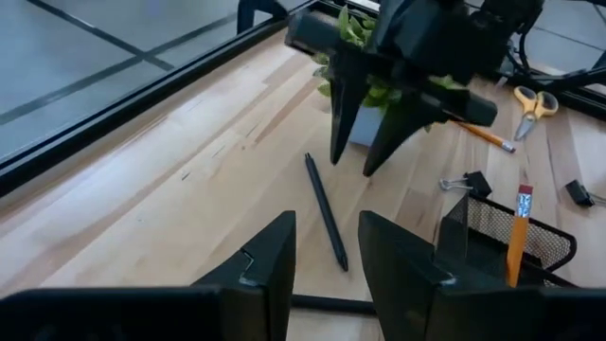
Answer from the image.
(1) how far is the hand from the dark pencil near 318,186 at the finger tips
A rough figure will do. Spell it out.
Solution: twenty-two centimetres
